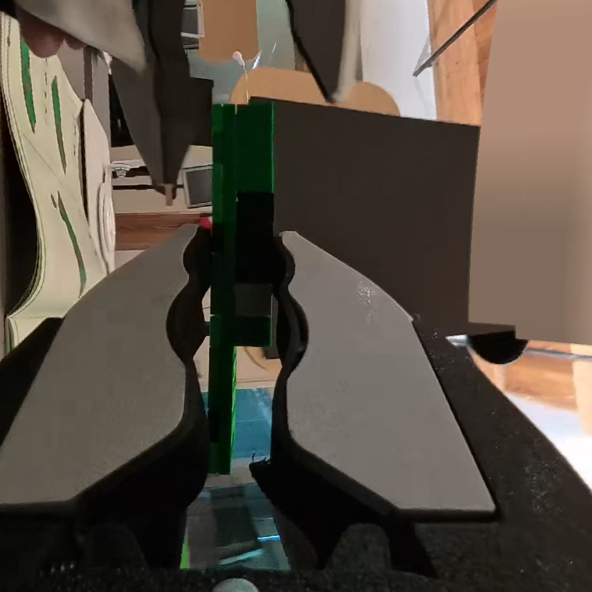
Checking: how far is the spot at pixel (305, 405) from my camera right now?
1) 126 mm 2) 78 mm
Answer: 2) 78 mm
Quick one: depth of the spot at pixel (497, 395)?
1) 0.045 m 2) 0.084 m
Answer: 2) 0.084 m
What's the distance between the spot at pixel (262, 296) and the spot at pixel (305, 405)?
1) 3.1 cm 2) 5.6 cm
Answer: 2) 5.6 cm
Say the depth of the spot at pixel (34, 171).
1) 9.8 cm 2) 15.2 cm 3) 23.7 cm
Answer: 3) 23.7 cm
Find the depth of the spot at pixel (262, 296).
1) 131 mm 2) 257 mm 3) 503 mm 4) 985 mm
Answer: 1) 131 mm
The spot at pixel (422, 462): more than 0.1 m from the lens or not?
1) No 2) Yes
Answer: 1) No
